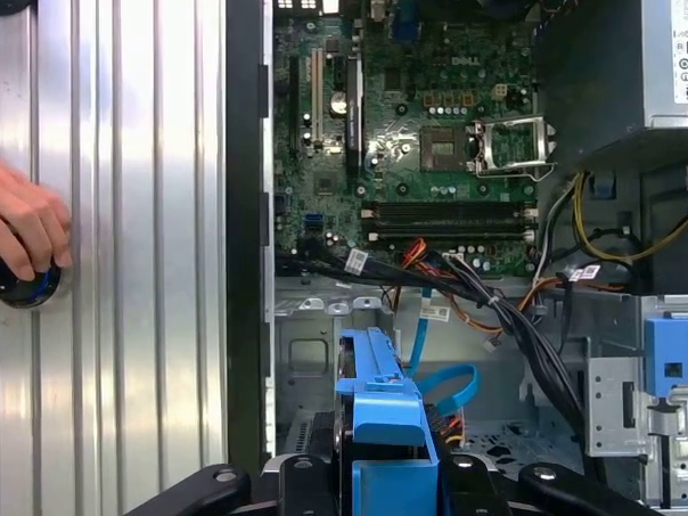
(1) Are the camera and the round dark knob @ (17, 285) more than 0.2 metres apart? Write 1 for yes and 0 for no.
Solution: 1
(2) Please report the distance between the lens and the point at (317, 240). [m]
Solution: Roughly 0.370 metres.
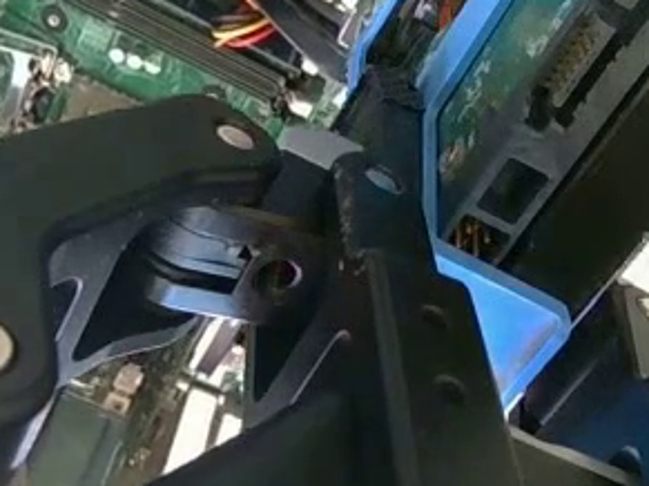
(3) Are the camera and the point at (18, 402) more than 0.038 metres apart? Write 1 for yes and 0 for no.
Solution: 1
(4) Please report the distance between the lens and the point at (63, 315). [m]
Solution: Roughly 0.094 metres.
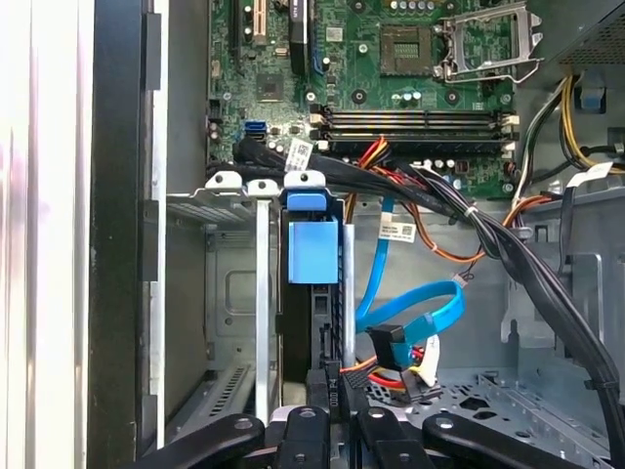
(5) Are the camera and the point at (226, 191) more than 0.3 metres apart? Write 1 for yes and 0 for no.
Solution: 0
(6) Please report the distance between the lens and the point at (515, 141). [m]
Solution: Roughly 0.290 metres.
